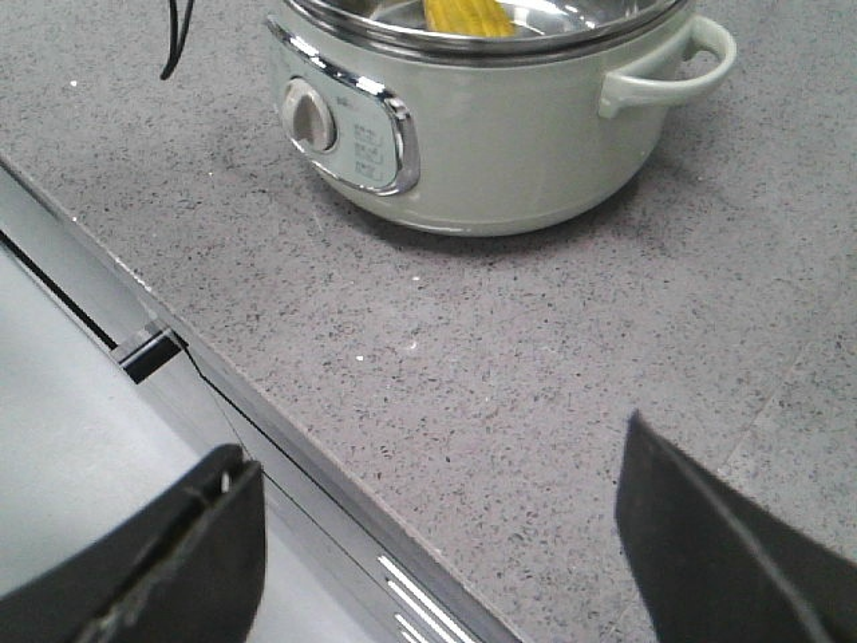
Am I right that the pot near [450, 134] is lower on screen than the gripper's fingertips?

No.

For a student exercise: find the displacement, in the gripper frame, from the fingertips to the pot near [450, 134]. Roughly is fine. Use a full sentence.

In the end effector's own frame, reaching the pot near [450, 134] takes a move of 1 cm to the right, 4 cm up and 23 cm forward.

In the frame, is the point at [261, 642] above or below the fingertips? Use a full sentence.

The point at [261, 642] appears below the fingertips in the frame.

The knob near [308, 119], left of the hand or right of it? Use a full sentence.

To grasp the knob near [308, 119], the jaws have to slide left.

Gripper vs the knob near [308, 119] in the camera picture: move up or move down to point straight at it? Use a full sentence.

For pointing at the knob near [308, 119], the required shift in the wrist image is up.

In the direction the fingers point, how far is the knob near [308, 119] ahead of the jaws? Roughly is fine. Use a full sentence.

The approach depth from the fingertips to the knob near [308, 119] is about 26 cm.

